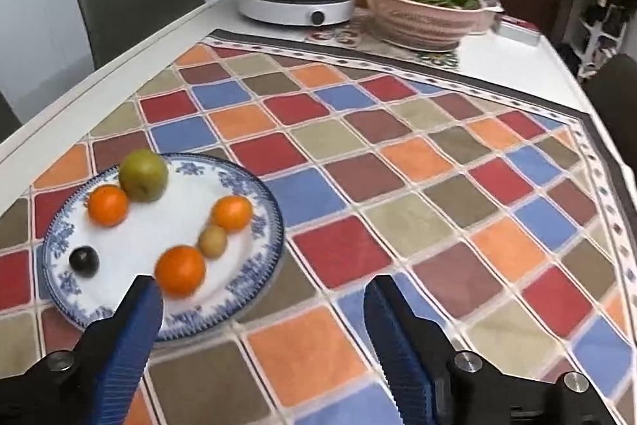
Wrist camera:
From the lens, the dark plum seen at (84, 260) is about 29.6 cm away.
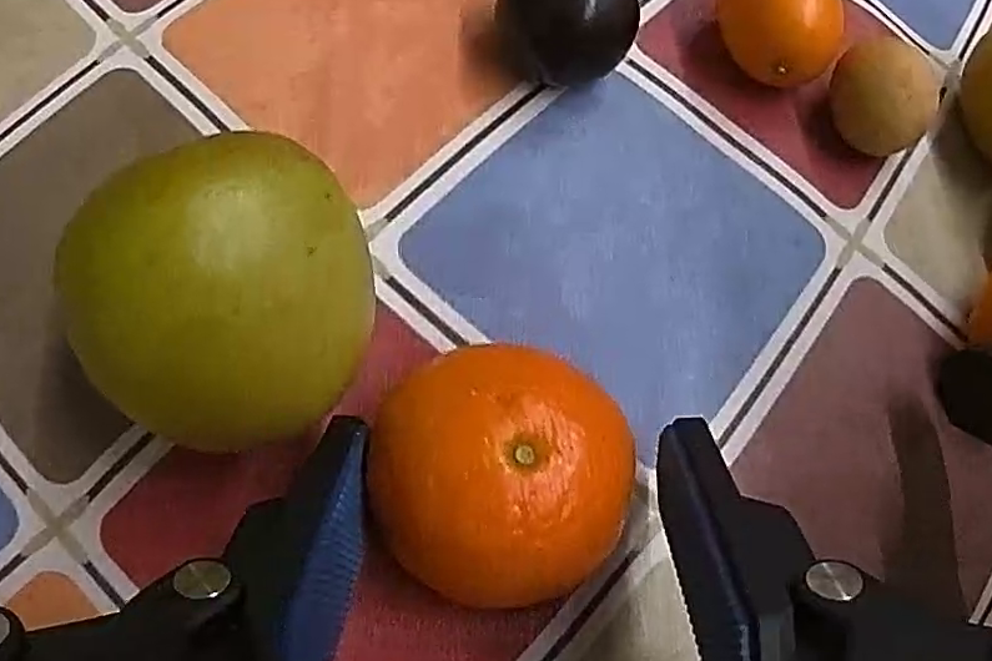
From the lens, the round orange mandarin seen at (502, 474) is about 9.4 cm away.
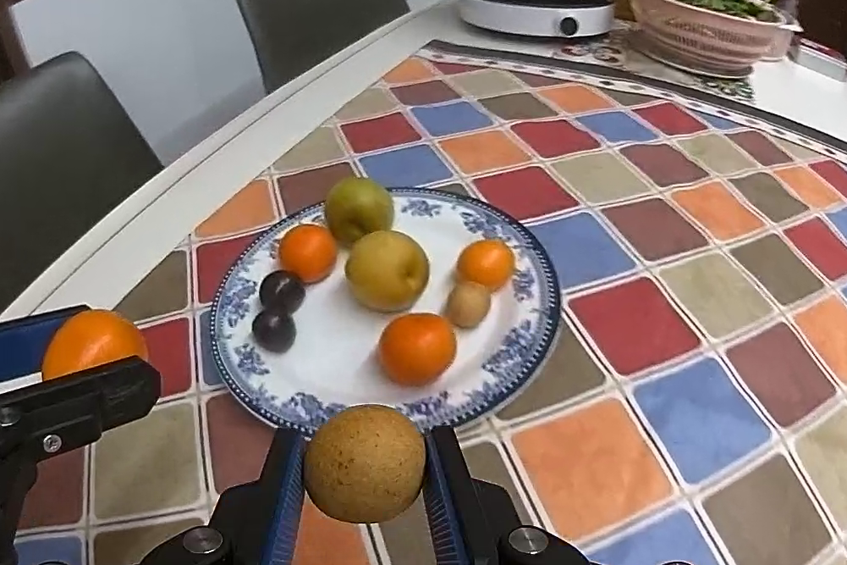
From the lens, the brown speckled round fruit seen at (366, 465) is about 10.0 cm away.
